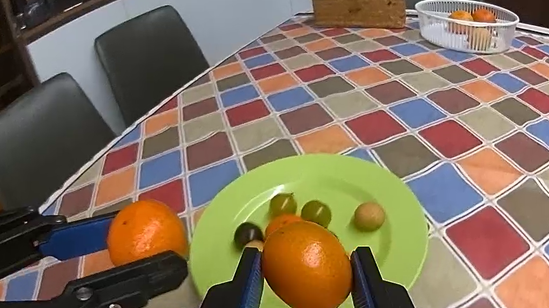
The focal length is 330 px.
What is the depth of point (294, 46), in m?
0.783
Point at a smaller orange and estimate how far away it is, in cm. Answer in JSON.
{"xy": [307, 267], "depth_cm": 10.6}
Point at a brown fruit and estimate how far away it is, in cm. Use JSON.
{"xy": [367, 216], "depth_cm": 29.7}
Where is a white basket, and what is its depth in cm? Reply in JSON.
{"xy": [466, 25], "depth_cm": 57.8}
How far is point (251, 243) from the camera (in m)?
0.283
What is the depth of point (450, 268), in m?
0.265
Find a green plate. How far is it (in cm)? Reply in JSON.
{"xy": [399, 220], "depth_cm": 29.8}
